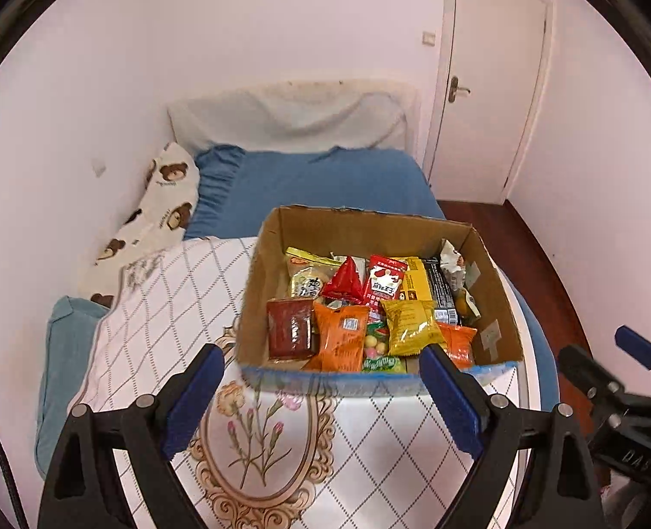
Operator: Verify: the surface at (105, 353) has smaller depth from the camera than the bear-print pillow at (164, 202). Answer yes or no.
Robot: yes
Operator: farther from camera: the open cardboard box at (362, 226) than the blue sheet at (319, 181)? Answer yes or no.
Robot: no
Operator: If I'm looking through this camera, how far away is the surface at (449, 117) (millimetres)? Reply in plain English.
Robot: 1431 mm from the camera.
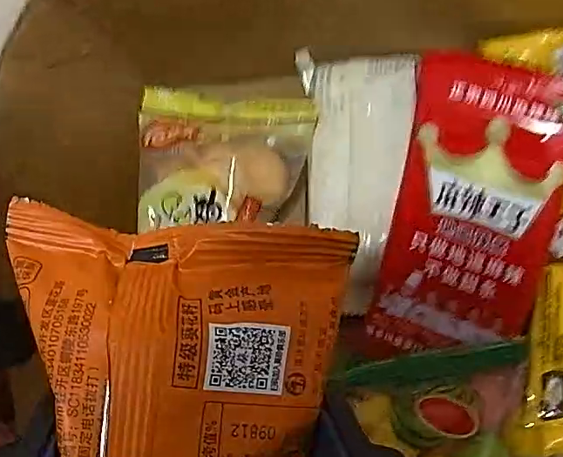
Operator: Verify: the surface at (373, 37) has smaller depth from the camera than the orange snack packet at (188, 427). Answer yes or no.
Robot: no
Operator: farther from camera: the surface at (84, 393) than the surface at (373, 107)? Answer yes or no.
Robot: no
Operator: If I'm looking through this camera, how far away is the surface at (227, 157) (millimetres)? Reply in plain English.
Robot: 214 mm from the camera.
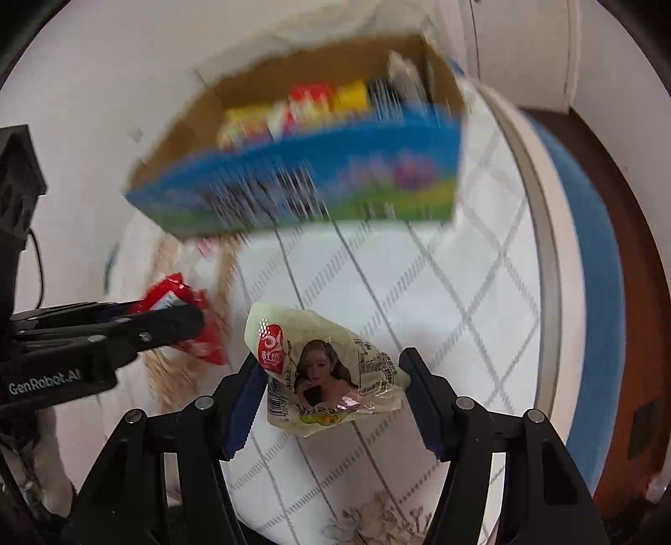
Operator: Verify: the round desk at (482, 302) has smaller depth from the camera than the surface at (434, 385). Answer yes or no.
Robot: no
Operator: farther from camera: the surface at (415, 259) than the surface at (297, 63)? Answer yes or no.
Robot: no
Operator: If I'm looking through this camera, how far away is the surface at (288, 349) (millimetres)? Reply in plain English.
Robot: 98 mm from the camera.
